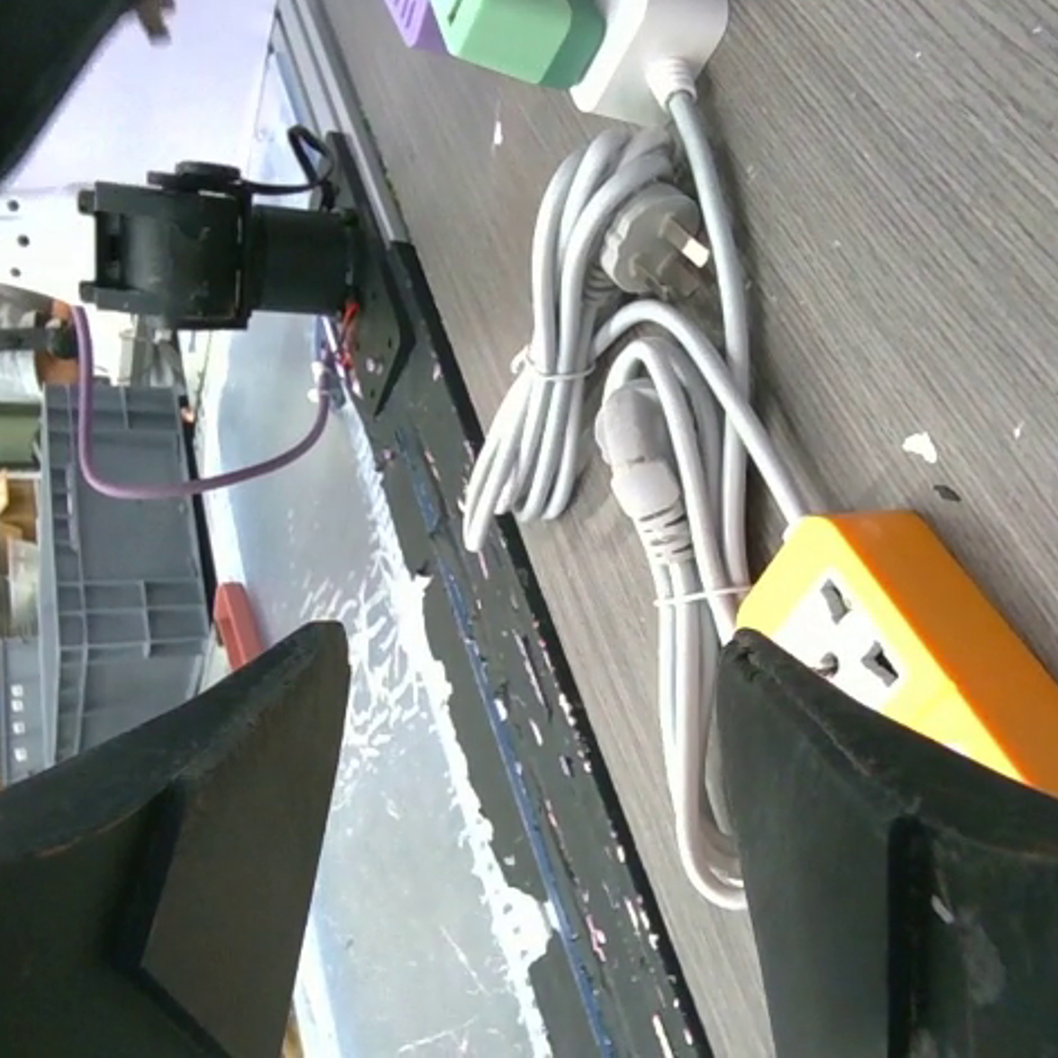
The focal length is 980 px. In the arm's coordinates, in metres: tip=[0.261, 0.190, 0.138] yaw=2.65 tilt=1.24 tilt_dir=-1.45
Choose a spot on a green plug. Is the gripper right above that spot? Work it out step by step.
Green plug: at (520, 25)
Going straight down, the gripper lands at: (1035, 612)
Offset right in the image ~ -0.124 m
Offset up in the image ~ 0.172 m
Image right, in the arm's axes = (cos(yaw), sin(yaw)) = (cos(2.65), sin(2.65)) = (-0.882, 0.472)
Image up, in the arm's axes = (-sin(yaw), cos(yaw)) = (-0.472, -0.882)
Move = offset right * image right + offset up * image up = -0.124 * (-0.882, 0.472) + 0.172 * (-0.472, -0.882) = (0.028, -0.210) m
Goal = tip + move = (0.261, 0.190) + (0.028, -0.210) = (0.289, -0.020) m
Length of the move = sqrt(0.028**2 + (-0.210)**2) = 0.212 m
Lined up (within 0.02 m)? 0.212 >= 0.02, so no
